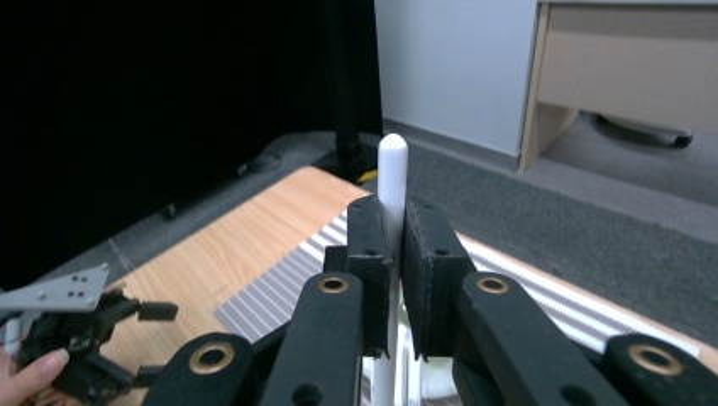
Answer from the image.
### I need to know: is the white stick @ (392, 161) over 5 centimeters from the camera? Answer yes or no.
Yes

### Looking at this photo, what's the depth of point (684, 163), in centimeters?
I'd say 145.6 centimeters.

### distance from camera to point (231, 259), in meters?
0.552 meters from the camera.

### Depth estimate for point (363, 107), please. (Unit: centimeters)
The camera is 167.4 centimeters from point (363, 107).

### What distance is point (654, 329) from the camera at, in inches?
Its depth is about 14.9 inches.

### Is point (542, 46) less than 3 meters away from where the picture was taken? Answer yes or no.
Yes

